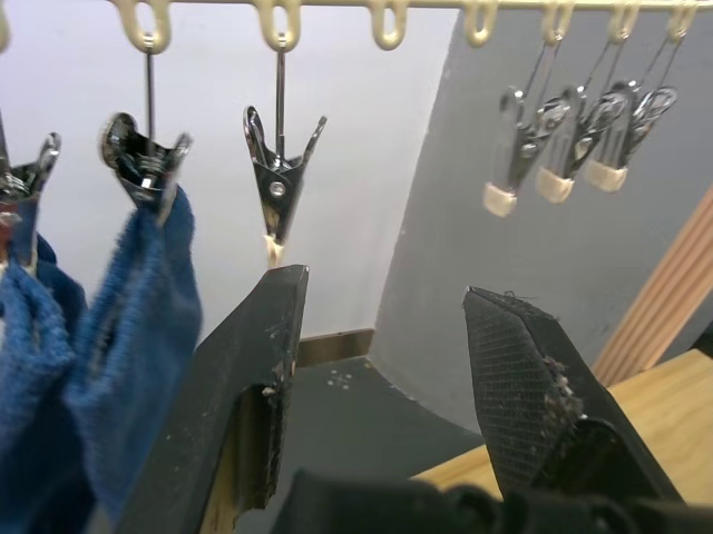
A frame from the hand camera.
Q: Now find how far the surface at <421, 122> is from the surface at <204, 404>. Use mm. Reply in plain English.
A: Taking depth into account, the surface at <204, 404> and the surface at <421, 122> are 953 millimeters apart.
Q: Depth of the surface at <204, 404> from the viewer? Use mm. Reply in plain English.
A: The range from the camera to the surface at <204, 404> is 63 millimeters.
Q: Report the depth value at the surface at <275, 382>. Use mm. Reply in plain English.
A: The distance from the camera to the surface at <275, 382> is 65 millimeters.
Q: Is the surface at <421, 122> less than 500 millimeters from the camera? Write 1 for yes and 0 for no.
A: 0
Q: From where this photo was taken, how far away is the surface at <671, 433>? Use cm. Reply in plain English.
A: From the viewpoint of this photo, the surface at <671, 433> is 30.2 centimeters away.
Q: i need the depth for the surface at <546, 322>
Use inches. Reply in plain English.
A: In camera coordinates, the surface at <546, 322> has a depth of 3.2 inches.
